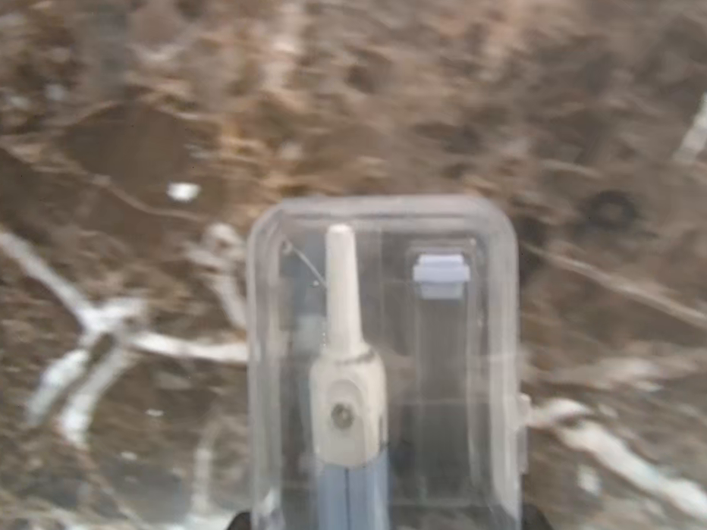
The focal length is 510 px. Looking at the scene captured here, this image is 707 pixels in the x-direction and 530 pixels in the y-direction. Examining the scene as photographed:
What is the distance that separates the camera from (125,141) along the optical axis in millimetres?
106

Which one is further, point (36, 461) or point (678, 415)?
point (36, 461)

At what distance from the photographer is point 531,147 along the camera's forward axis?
0.093 metres

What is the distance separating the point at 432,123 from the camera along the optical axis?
3.77 inches

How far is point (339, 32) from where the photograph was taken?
0.098 m

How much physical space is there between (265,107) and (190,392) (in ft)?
0.182

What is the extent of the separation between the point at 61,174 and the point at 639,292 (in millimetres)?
116

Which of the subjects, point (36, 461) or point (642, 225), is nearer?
point (642, 225)

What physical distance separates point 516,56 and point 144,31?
0.242 feet

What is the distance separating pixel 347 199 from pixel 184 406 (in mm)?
51

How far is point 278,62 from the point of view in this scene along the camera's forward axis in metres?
0.100

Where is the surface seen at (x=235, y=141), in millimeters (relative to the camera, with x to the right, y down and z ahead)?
(-23, -23, 102)

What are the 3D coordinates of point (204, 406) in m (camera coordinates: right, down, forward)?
(-0.030, 0.027, 0.107)

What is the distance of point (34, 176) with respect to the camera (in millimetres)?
110

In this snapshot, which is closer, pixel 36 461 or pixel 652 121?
pixel 652 121

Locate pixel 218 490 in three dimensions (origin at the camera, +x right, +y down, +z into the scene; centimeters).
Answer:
(-2.7, 4.2, 10.7)

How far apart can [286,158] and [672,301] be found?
77 mm

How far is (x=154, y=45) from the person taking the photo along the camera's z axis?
0.104 metres

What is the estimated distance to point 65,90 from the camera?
0.108 m

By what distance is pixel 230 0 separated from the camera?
0.101 m

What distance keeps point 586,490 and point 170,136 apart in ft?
0.339
